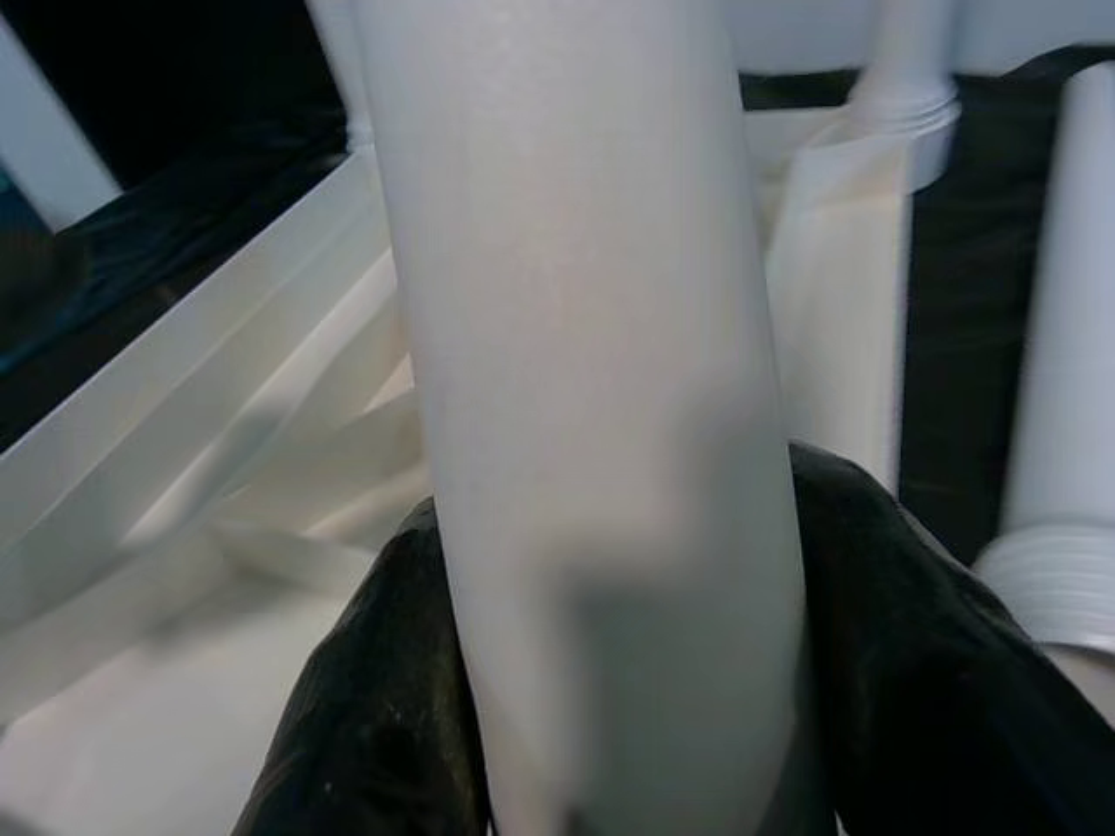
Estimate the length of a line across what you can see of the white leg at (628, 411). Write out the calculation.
Physical size: about 3.3 cm
Edge pixels: (425, 439), (776, 391)
Apparent size = sqrt((776 - 425)^2 + (439 - 391)^2) = 354 px
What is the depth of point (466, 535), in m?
0.06
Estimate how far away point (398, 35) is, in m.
0.06
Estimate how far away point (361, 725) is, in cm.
5.6
